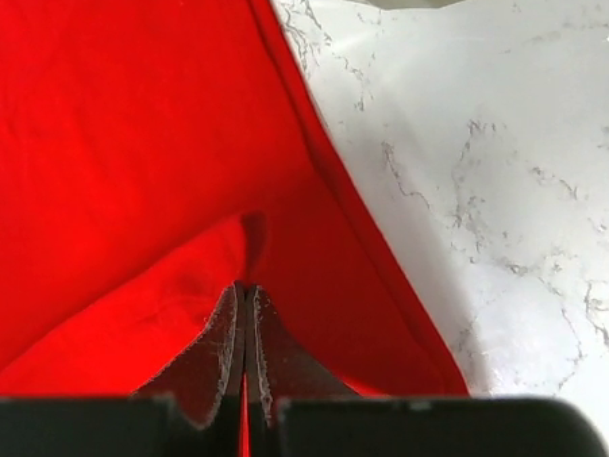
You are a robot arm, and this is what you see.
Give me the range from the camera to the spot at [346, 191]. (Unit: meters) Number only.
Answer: 0.206
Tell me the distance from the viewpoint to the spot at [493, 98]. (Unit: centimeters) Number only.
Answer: 17.7
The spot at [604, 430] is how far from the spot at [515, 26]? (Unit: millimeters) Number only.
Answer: 131
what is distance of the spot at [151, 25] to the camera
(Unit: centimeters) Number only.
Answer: 24.1
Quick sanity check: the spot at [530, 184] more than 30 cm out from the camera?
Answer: nope
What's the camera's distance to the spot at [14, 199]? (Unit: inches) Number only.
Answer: 12.6
